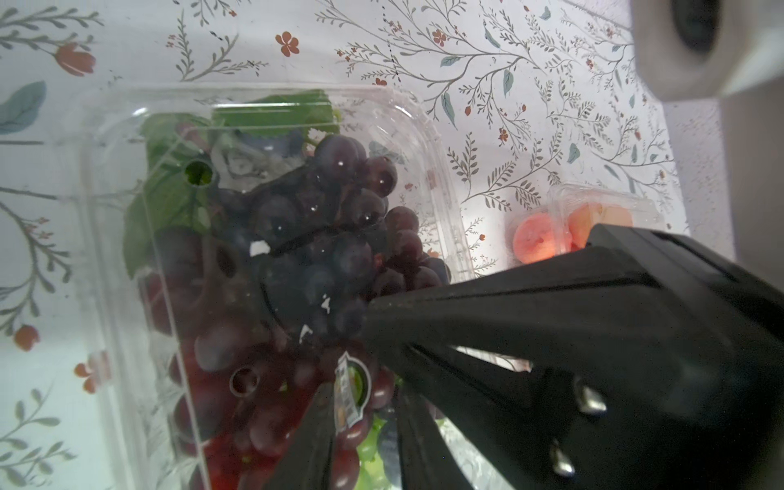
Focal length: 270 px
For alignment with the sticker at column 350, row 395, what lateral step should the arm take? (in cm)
left by 0.8 cm
